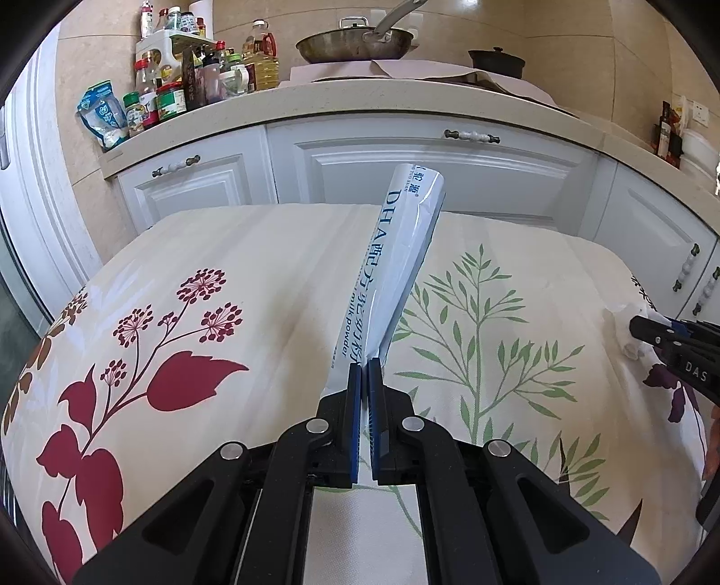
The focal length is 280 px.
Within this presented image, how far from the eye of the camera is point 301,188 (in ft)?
1.684

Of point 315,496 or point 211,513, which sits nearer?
point 211,513

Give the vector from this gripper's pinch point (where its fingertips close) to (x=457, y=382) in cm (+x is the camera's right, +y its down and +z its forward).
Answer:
(5.8, 1.5, 2.6)

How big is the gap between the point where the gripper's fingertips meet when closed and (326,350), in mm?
54

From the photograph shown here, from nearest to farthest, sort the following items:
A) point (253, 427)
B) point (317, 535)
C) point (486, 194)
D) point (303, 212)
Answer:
point (317, 535) < point (253, 427) < point (303, 212) < point (486, 194)

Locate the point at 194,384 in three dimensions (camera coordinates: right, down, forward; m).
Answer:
(-0.116, 0.057, 0.156)

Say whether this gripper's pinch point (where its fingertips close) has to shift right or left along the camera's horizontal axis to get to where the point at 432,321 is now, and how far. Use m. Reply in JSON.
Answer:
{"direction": "right", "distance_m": 0.050}

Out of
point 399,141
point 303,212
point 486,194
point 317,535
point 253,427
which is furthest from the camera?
point 486,194

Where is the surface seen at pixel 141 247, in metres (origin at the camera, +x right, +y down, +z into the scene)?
(-0.350, -0.086, 0.322)

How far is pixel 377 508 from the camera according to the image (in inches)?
4.13

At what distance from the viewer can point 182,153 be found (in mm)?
401

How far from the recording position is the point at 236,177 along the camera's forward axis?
0.464 m

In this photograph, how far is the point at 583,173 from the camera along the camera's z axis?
488 mm

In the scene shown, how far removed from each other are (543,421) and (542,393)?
2.0 centimetres

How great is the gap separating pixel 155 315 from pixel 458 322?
0.268m

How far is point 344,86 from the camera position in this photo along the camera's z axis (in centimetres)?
36.5

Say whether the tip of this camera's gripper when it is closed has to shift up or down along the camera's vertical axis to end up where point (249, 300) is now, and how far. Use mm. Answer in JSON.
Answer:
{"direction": "up", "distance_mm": 36}

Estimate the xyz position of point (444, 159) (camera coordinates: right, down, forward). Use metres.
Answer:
(0.162, -0.286, 0.484)

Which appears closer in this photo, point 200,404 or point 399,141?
point 200,404

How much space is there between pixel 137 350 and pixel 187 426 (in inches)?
4.01

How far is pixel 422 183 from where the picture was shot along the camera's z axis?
0.118m

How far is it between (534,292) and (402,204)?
0.564 ft

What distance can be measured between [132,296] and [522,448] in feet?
1.247

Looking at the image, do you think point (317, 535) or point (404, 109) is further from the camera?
point (404, 109)

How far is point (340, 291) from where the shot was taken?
222mm

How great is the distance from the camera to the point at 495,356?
0.169 m

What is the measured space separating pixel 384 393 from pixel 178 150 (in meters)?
0.585
